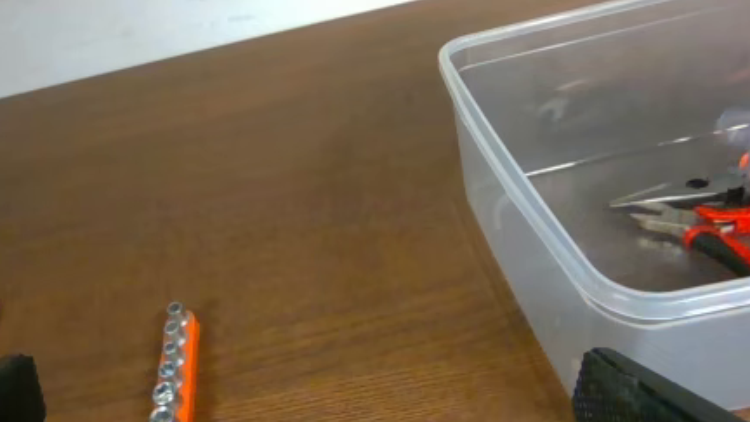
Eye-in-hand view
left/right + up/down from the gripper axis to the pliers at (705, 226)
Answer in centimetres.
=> You'd move 19.7 centimetres to the right and 7.1 centimetres down.
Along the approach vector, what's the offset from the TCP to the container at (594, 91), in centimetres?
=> Still 23.7 centimetres.
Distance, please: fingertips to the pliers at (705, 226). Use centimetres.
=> I estimate 27.0 centimetres.
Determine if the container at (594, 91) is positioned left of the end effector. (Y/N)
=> N.
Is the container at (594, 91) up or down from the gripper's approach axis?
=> Move the gripper down.
